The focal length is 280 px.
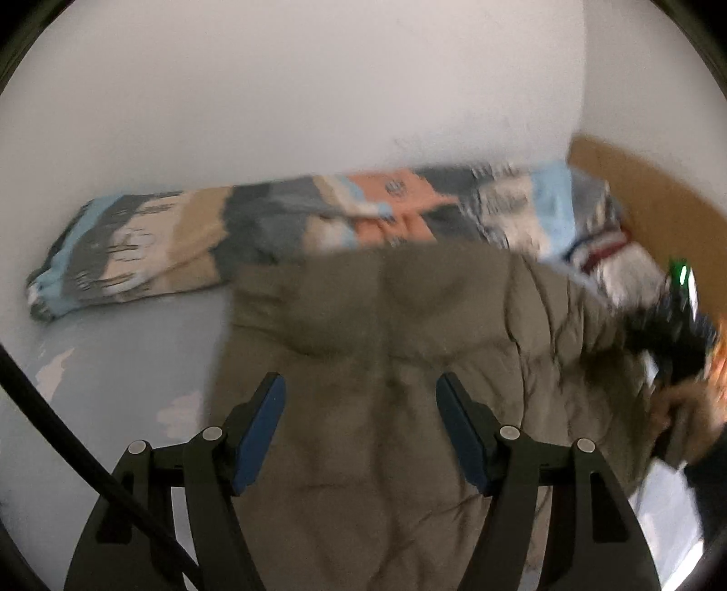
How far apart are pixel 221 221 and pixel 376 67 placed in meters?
0.693

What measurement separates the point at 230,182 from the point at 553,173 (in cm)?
99.4

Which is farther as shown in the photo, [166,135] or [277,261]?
[166,135]

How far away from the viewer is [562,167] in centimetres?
56.5

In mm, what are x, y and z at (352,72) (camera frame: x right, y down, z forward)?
(-24, -724, 656)

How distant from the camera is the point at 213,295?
1.644ft

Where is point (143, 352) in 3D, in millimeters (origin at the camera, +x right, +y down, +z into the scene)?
(-378, 85, 375)

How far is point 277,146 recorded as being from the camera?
0.778 meters

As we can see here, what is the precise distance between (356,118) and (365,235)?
523 millimetres

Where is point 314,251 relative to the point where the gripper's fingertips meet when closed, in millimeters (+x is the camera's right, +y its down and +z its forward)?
(-85, -130, 375)

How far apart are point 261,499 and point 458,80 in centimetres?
114.9

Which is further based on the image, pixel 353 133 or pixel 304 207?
pixel 353 133

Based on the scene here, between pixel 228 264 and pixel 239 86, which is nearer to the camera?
pixel 228 264

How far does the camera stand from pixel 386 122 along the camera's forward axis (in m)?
0.786

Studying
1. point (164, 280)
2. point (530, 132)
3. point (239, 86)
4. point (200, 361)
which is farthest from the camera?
point (530, 132)

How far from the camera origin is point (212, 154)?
29.10 inches

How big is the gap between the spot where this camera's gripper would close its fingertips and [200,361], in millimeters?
354

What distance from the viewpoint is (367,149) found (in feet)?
2.750

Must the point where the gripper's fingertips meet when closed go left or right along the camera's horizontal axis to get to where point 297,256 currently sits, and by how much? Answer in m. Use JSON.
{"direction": "left", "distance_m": 0.118}

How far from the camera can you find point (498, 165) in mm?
624

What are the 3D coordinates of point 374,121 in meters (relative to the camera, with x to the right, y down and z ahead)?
(0.045, -0.596, 0.777)

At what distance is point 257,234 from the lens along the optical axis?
19.33 inches

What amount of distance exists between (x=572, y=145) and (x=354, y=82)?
100.7 cm

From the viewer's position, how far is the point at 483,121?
31.66 inches

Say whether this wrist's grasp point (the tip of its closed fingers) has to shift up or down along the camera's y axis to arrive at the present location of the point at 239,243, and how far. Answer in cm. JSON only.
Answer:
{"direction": "up", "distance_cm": 14.7}

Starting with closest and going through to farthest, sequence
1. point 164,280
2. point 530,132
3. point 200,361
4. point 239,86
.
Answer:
point 200,361, point 164,280, point 239,86, point 530,132

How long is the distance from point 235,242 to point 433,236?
1.268 ft
